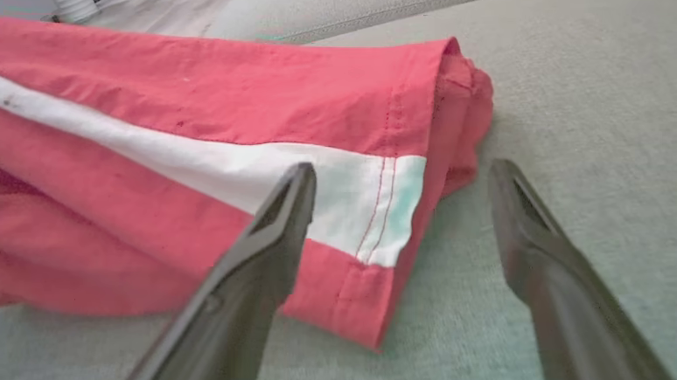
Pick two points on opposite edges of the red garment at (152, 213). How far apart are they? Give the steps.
Real size ~ 13.6 cm
Opposite edges: (145, 311), (165, 36)
Size in pixels = sqrt((165 - 145)**2 + (311 - 36)**2) = 276 px
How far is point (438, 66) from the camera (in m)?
0.185
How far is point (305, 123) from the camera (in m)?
0.182
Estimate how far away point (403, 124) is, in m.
0.173
